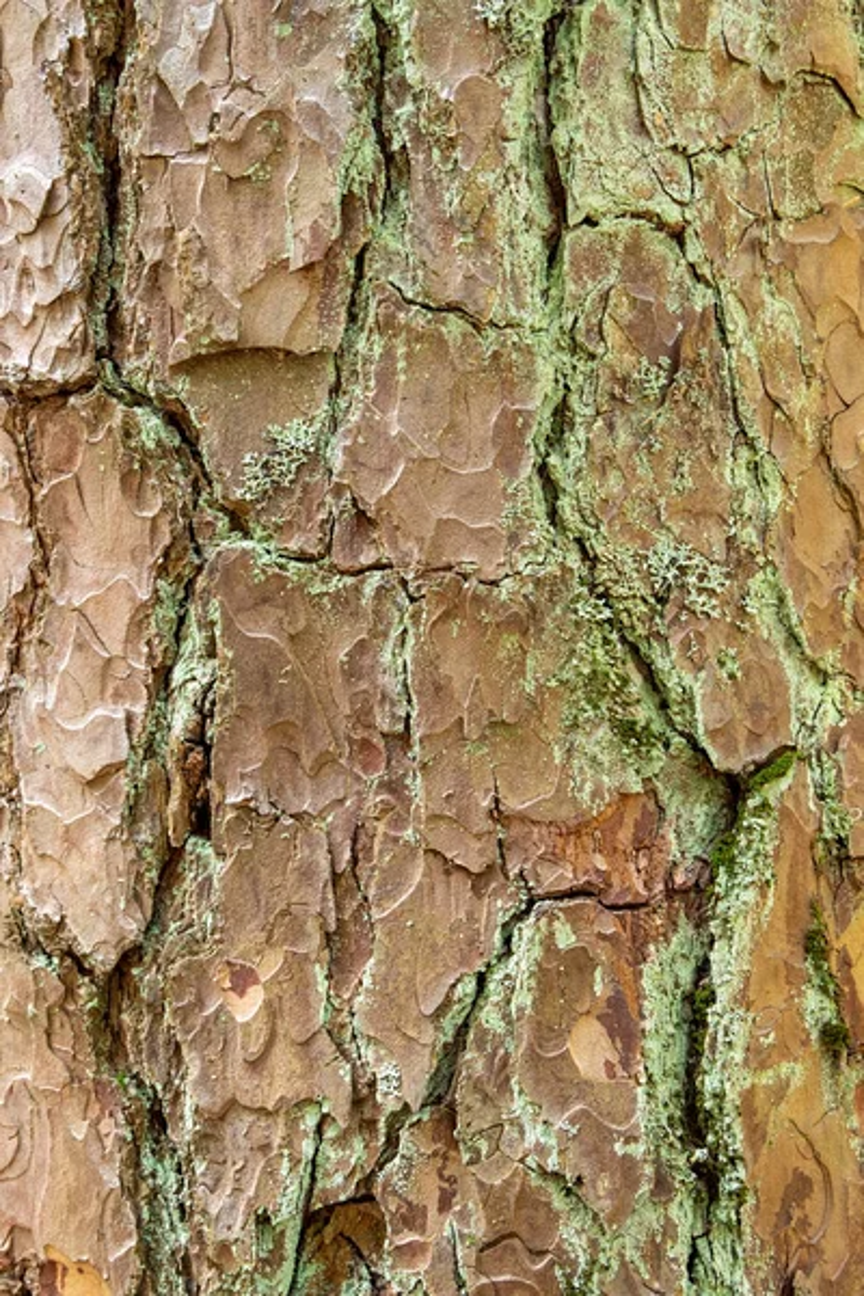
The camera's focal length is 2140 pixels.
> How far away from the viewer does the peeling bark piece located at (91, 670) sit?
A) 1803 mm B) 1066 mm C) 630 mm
C
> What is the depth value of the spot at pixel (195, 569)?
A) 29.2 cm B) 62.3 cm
B
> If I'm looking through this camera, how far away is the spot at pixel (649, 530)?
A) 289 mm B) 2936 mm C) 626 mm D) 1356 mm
C
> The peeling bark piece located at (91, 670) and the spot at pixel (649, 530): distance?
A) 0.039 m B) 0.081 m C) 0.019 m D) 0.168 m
D
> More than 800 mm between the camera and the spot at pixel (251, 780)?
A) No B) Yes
A
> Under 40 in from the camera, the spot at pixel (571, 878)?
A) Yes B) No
A
